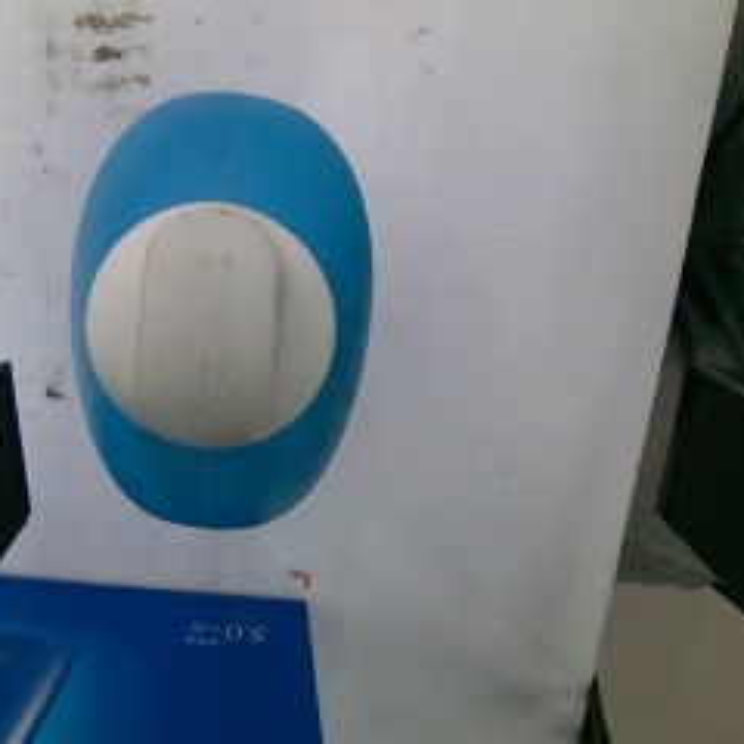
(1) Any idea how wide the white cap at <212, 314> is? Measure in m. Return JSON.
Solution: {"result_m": 0.031}
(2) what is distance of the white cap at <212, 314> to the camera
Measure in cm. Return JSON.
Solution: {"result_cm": 7.8}
